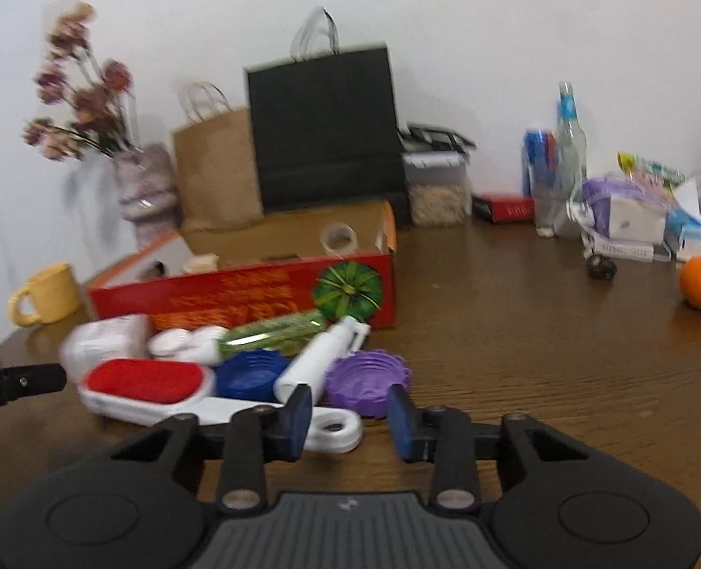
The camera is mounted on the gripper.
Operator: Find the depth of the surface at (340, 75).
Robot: 52.9 centimetres.
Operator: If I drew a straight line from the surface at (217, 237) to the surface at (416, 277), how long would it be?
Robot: 30.9 centimetres.
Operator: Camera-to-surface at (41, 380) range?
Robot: 15.4 centimetres.
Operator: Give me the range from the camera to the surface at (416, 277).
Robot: 41.4 centimetres.
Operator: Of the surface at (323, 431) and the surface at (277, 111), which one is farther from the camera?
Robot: The surface at (277, 111).
